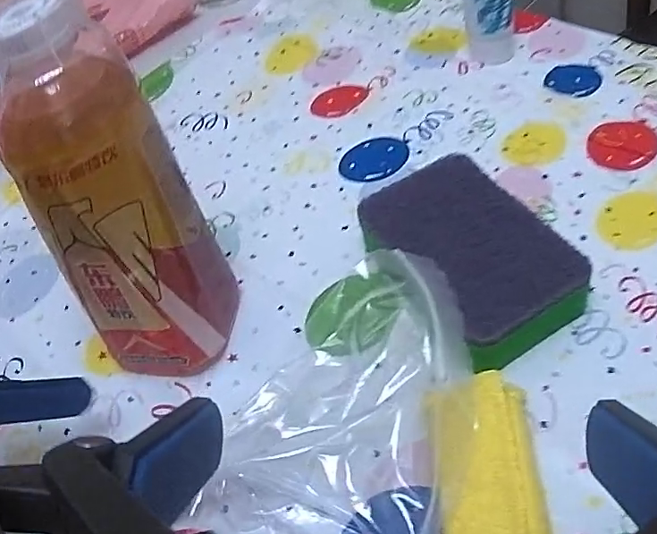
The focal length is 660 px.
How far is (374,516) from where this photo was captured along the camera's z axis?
25.1 cm

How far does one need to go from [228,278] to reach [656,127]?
10.68 inches

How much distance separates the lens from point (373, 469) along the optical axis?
25.8 cm

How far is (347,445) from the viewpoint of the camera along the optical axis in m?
0.26

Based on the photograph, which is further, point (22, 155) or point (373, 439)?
point (373, 439)

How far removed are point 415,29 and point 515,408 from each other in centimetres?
34.0

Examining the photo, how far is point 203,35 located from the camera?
21.75 inches

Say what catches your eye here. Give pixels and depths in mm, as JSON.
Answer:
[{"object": "sponge", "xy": [476, 261], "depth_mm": 296}, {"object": "bag", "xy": [351, 431], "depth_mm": 262}, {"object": "yellow cloth", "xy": [494, 485], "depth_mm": 235}]

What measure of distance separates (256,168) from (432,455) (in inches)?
9.06

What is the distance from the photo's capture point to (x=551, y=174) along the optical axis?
36.3 cm

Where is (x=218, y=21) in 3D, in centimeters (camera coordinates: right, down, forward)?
(-10.2, -21.8, 56.5)

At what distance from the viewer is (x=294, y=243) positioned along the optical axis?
366 mm

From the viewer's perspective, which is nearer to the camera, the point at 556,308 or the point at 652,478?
the point at 652,478

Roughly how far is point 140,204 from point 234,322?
10.2 centimetres

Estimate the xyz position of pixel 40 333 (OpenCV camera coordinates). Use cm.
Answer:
(-16.7, 3.8, 35.9)

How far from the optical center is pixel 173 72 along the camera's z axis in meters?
0.52

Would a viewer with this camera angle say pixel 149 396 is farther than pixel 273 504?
Yes

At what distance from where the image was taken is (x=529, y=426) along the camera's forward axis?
25.6cm
